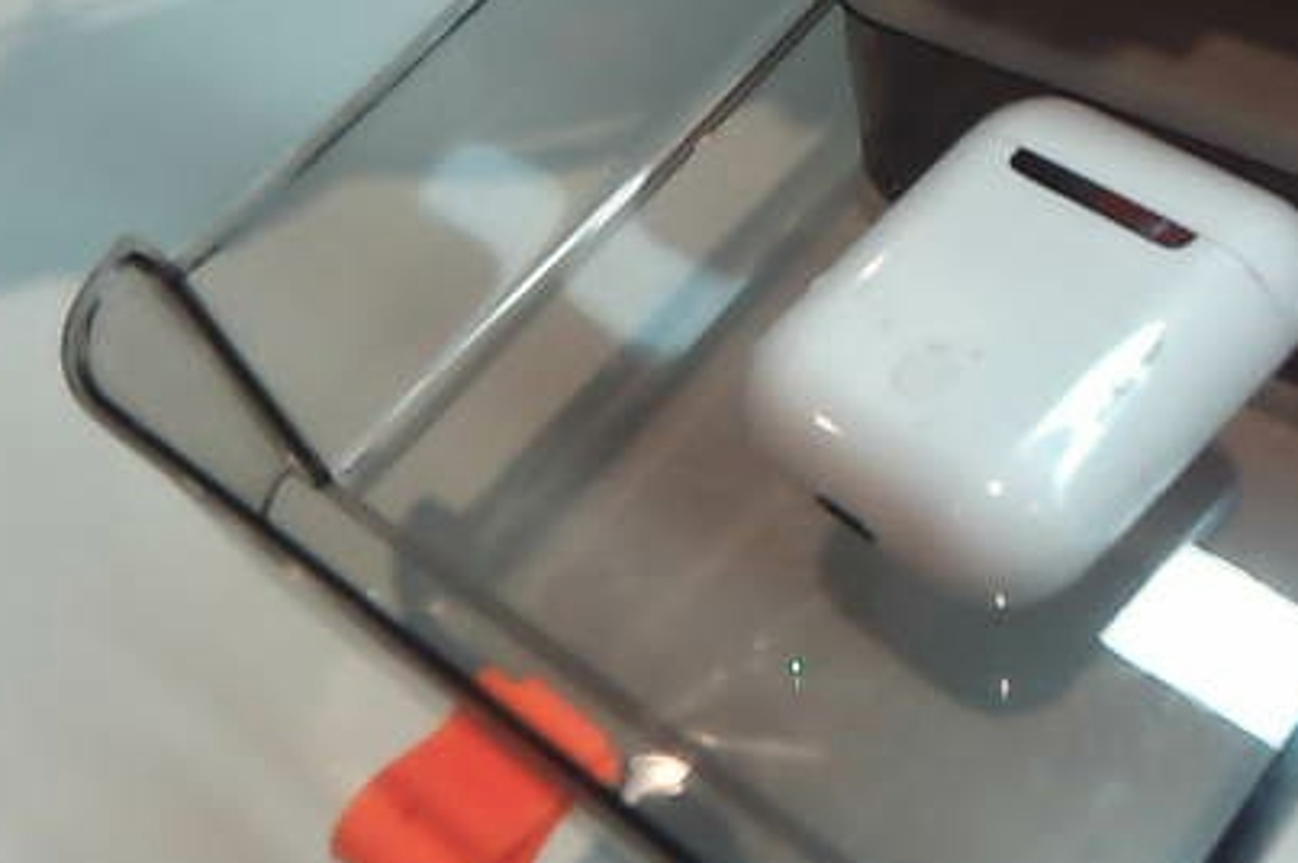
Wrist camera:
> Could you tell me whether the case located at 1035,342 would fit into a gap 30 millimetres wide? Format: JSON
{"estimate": false}
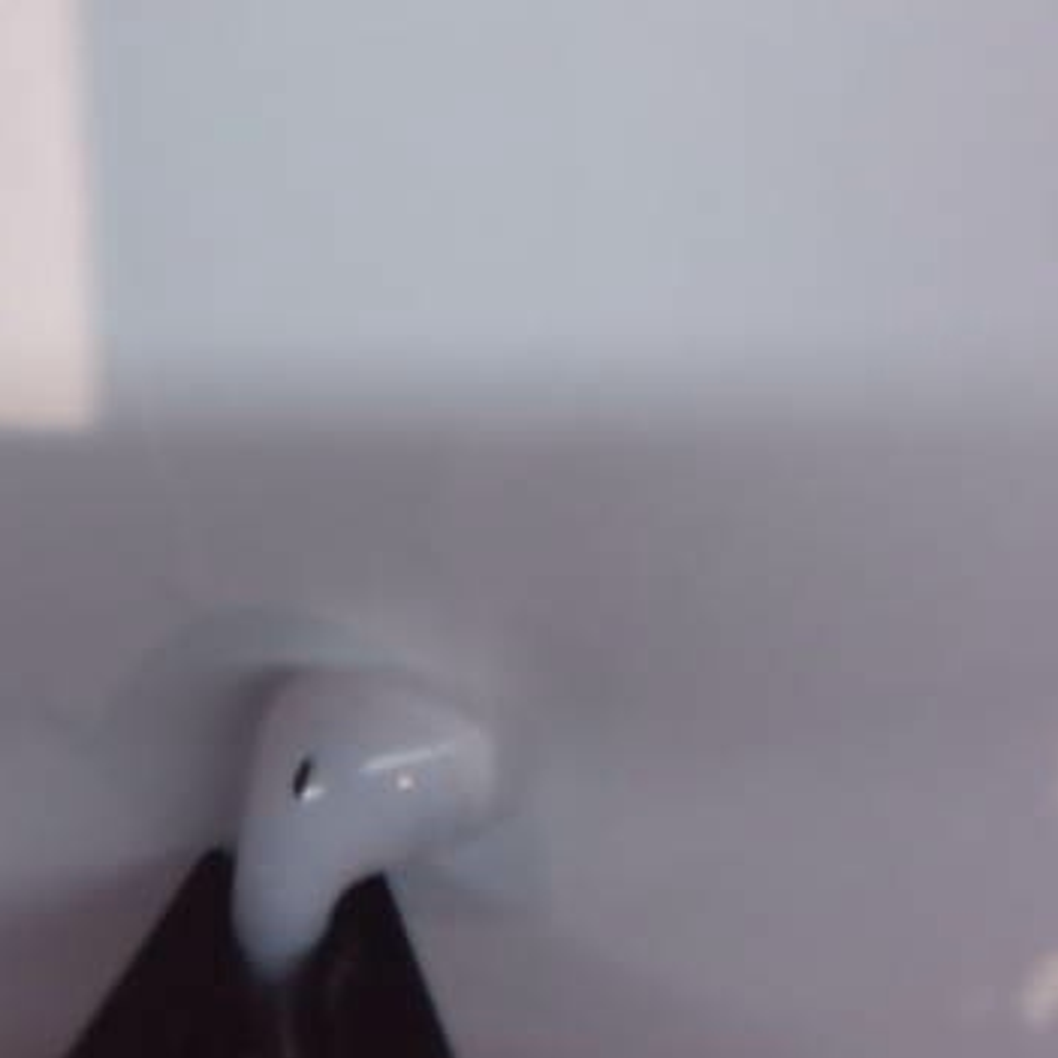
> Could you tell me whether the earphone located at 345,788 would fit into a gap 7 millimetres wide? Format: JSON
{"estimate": false}
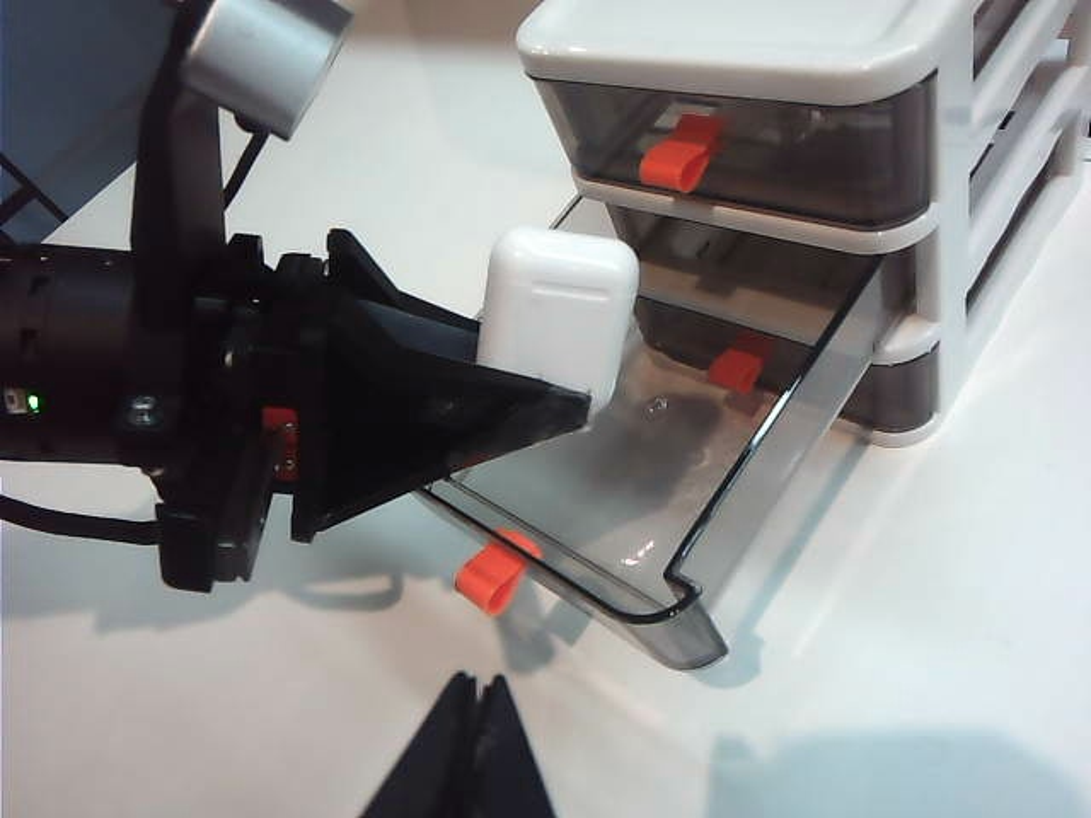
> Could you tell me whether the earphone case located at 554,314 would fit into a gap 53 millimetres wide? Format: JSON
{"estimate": true}
